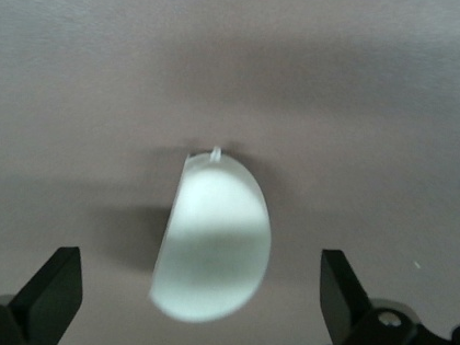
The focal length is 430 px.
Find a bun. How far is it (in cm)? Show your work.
Position in the image: (209, 244)
Opposite edges: (194, 322), (240, 163)
Apparent span = sqrt((240 - 194)^2 + (322 - 163)^2) = 166 px
True span ≈ 6.7 cm
Distance = focal length * true span / apparent span = 430 * 6.7 / 166 = 17.4 cm
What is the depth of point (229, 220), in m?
0.165
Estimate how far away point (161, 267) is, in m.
0.170
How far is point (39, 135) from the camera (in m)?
0.186
